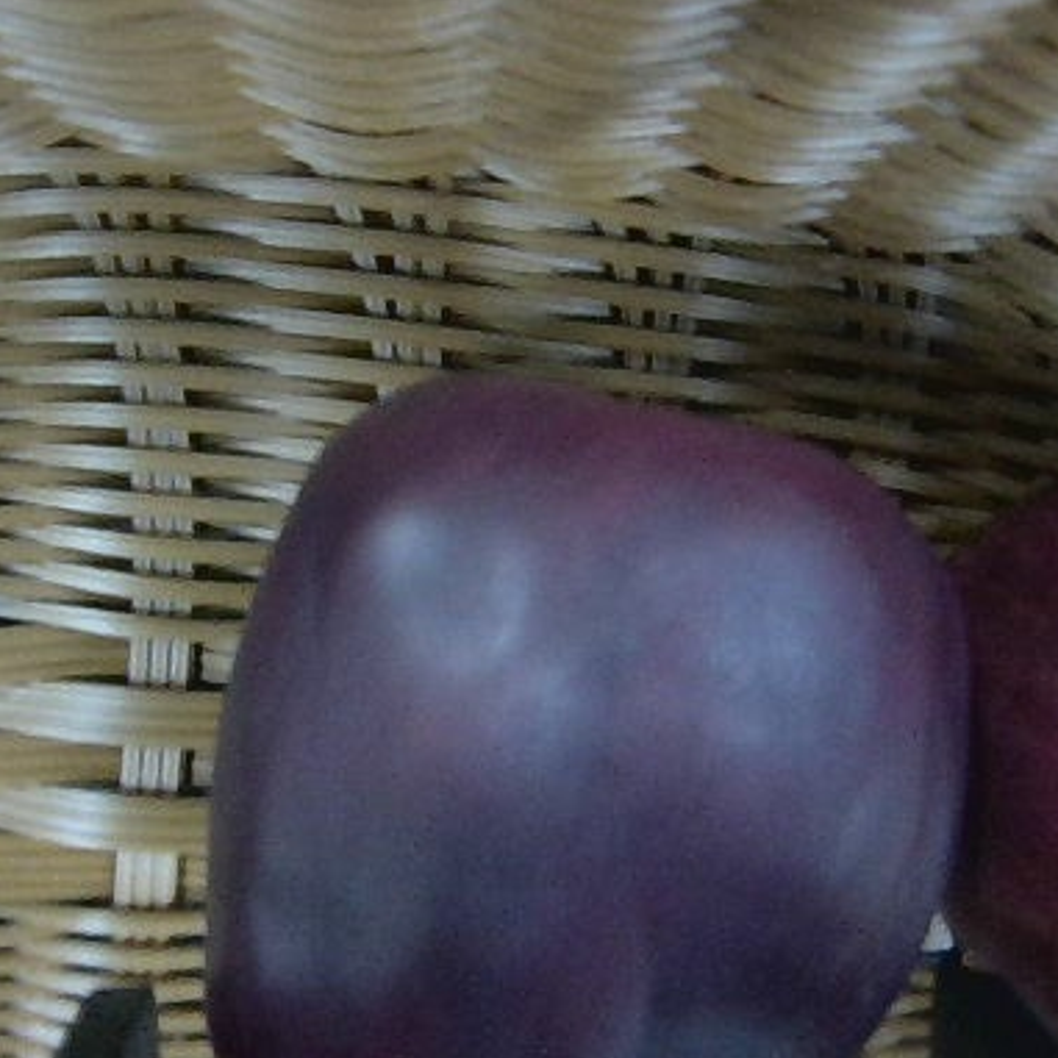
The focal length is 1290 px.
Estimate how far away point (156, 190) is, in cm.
16.4
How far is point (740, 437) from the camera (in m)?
0.13
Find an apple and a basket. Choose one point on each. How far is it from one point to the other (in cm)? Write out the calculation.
Apple: at (592, 770), depth: about 11.6 cm
Basket: at (1, 220), depth: about 16.4 cm
Difference in the image plane: about 9.3 cm
Depth difference = 16.4 - 11.6 = 4.8 cm
Total distance = sqrt(difference in the image plane^2 + depth difference^2) = sqrt(9.3^2 + 4.8^2) = 10.5 cm
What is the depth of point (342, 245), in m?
0.17
